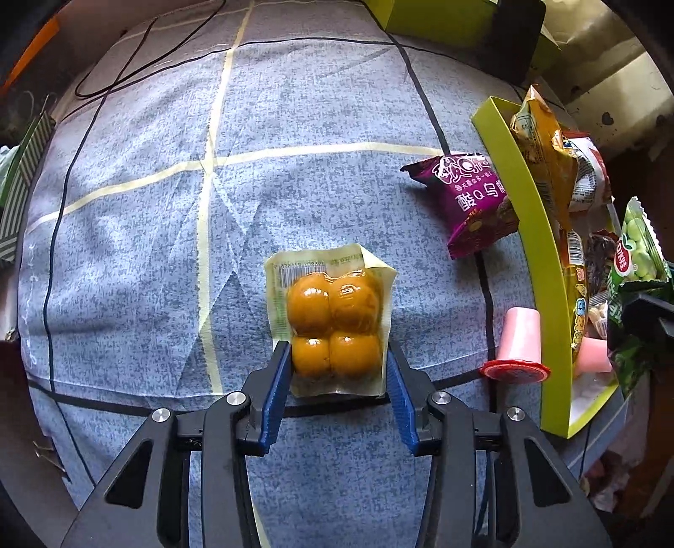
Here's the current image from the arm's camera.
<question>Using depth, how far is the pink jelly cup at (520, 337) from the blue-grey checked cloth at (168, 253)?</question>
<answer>0.212 m</answer>
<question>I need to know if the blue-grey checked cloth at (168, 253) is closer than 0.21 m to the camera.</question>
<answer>Yes</answer>
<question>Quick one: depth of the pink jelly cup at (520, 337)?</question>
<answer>0.121 m</answer>
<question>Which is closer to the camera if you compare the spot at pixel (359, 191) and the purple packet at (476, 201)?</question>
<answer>The purple packet at (476, 201)</answer>
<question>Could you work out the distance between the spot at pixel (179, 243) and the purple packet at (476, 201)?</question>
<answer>0.170 m</answer>
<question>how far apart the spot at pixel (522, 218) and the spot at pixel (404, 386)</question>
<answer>0.158 m</answer>
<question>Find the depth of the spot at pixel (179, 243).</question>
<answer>0.130 m</answer>
